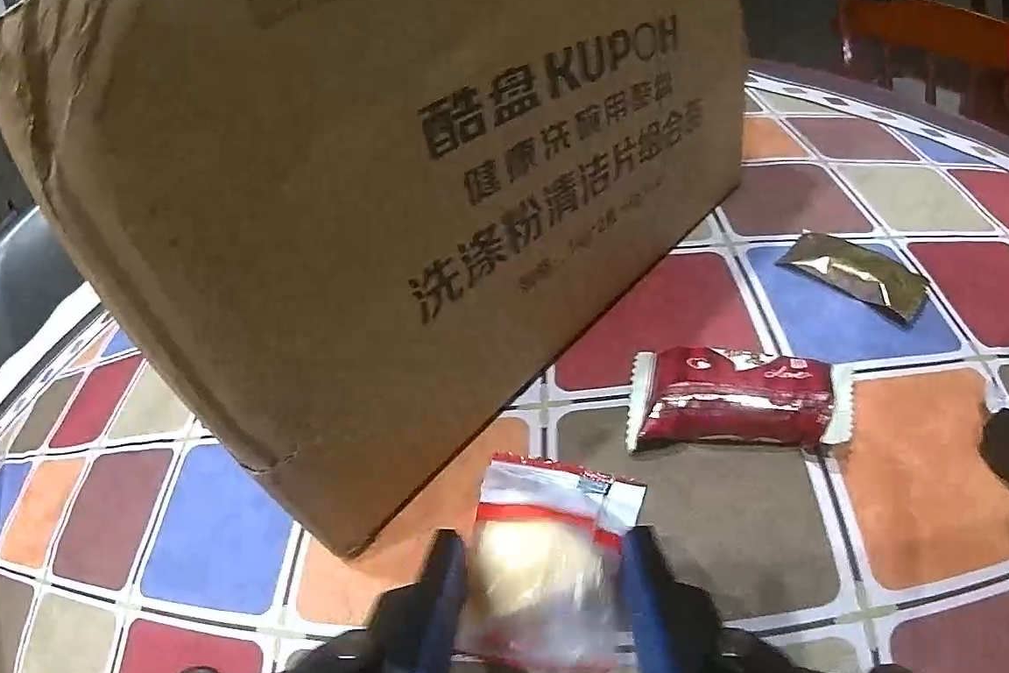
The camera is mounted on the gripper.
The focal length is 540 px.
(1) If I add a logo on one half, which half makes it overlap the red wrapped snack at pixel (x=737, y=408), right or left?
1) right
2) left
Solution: 1)
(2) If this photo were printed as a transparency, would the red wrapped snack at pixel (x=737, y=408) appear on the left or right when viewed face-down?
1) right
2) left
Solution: 2)
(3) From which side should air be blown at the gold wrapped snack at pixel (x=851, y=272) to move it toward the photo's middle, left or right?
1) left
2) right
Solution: 2)
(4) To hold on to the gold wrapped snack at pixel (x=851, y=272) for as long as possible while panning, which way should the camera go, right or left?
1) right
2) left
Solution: 1)
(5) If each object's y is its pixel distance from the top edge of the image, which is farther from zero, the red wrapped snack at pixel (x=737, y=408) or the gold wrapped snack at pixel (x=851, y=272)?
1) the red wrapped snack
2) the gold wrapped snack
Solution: 1)
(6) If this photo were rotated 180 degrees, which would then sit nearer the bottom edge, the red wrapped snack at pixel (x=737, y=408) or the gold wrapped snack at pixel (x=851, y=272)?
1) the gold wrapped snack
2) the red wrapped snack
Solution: 1)
